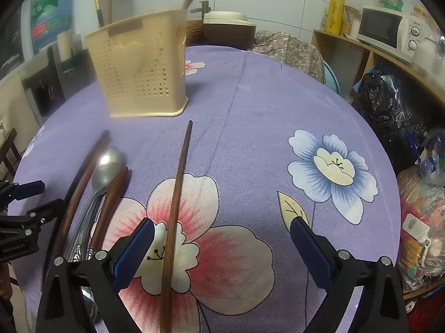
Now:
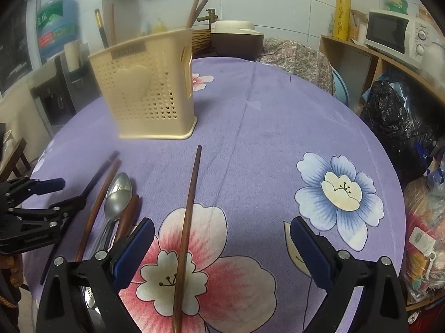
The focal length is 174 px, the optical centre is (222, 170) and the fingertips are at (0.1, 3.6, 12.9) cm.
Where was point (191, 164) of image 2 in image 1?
[182, 137]
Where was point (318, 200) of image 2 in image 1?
[312, 173]
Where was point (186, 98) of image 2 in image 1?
[179, 76]
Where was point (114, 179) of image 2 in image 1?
[104, 151]
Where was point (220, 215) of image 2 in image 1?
[211, 185]
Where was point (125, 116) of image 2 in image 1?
[118, 94]
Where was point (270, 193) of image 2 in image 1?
[262, 165]
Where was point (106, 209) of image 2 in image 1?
[94, 181]
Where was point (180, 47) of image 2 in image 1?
[175, 25]
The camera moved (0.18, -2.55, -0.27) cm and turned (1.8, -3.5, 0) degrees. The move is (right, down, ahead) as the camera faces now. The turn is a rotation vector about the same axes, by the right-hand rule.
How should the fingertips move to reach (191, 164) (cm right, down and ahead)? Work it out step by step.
In image 1: (182, 137)
Lens distortion: small
Without the rotation = (182, 137) rotated by (-1.8, 3.5, 0) degrees = (193, 143)
Disparity in y = 143 - 164 = -21 px
Pixels from centre = 143 - 170 = -27 px
Depth = (focal length * move down - pixels from centre * move ahead) / disparity = (174 * (-2.55) - (-27) * (-0.27)) / (-21) = (-443.7 - 7.29) / (-21) = -450.99 / (-21) = 21.5 cm
Right of the camera = (x - centre x) * depth / focal length = (191 - 222) * 21.5 / 174 = -3.8 cm
Down from the camera = (y - centre y) * depth / focal length = (164 - 170) * 21.5 / 174 = -0.7 cm
Offset = (right, down, depth) - fingertips = (-3.8, -0.7, 21.5) - (0.1, 3.6, 12.9) = (-3.9, -4.3, 8.6) cm
Between the fingers? no
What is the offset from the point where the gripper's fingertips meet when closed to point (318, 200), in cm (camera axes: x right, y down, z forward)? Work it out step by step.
In image 1: (312, 173)
Lens distortion: too large to triangulate
Estimated depth: about 17.5 cm
Right of the camera: about 11.1 cm
Down from the camera: about 3.5 cm
Offset = (right, down, depth) - fingertips = (11.1, 3.5, 17.5) - (0.1, 3.6, 12.9) = (11.0, -0.1, 4.6) cm
Between the fingers? no
